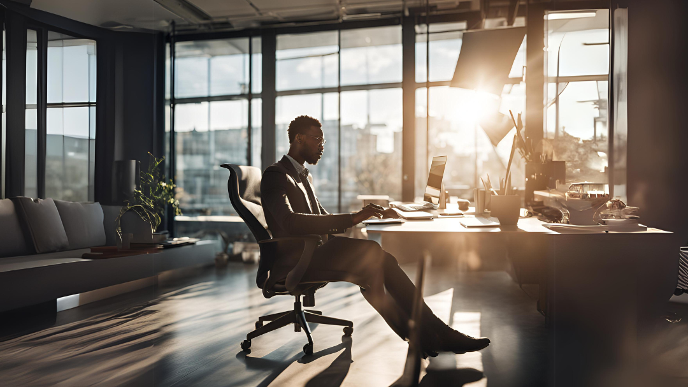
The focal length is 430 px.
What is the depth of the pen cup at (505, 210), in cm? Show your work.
Edge pixels: (504, 195), (504, 225)
Real size ≈ 17.6 cm
Size in the image = 225 - 195 = 30 px
Distance from the camera = focal length · real size / size in the image = 430 · 17.6 / 30 = 252.3 cm
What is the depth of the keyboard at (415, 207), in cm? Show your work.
Edge pixels: (394, 207), (434, 207)
Real size ≈ 31.9 cm
Size in the image = 434 - 394 = 40 px
Distance from the camera = focal length · real size / size in the image = 430 · 31.9 / 40 = 342.9 cm
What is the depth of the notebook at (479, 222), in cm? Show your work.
Edge pixels: (460, 222), (499, 221)
Real size ≈ 22.7 cm
Size in the image = √((499 - 460)² + (222 - 221)²) = 39 px
Distance from the camera = focal length · real size / size in the image = 430 · 22.7 / 39 = 250.3 cm
